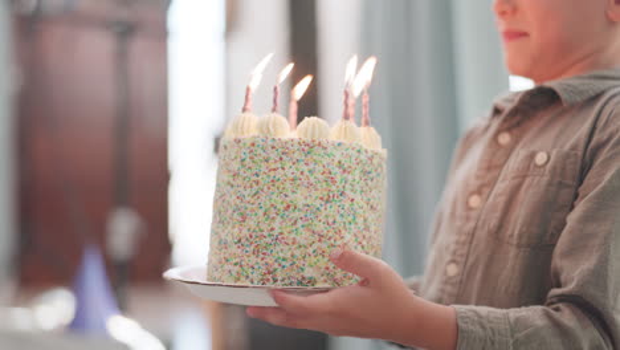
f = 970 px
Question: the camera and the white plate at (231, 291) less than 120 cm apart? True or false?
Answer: True

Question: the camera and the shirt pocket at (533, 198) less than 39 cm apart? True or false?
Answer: False

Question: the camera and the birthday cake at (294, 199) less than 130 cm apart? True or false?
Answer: True

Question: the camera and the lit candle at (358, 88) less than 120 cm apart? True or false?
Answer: True

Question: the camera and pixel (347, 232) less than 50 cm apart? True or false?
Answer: False

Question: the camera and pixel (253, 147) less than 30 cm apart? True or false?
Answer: False

